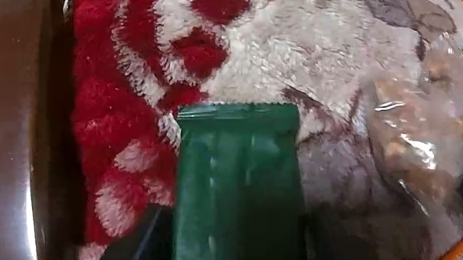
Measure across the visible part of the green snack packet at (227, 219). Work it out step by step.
Actual size ≈ 4.2 cm
Endpoints: (174, 220), (301, 218)
Size in the image = √((301 - 174)² + (220 - 218)²) = 127 px
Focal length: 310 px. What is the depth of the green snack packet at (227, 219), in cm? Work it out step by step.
Distance from the camera = focal length · actual size / size in the image = 310 · 4.2 / 127 = 10.3 cm
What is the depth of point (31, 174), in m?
0.105
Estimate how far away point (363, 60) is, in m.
0.159
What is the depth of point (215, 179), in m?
0.101
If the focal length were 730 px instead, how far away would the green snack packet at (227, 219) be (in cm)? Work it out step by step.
Distance from the camera = focal length · actual size / size in the image = 730 · 4.2 / 127 = 24.1 cm
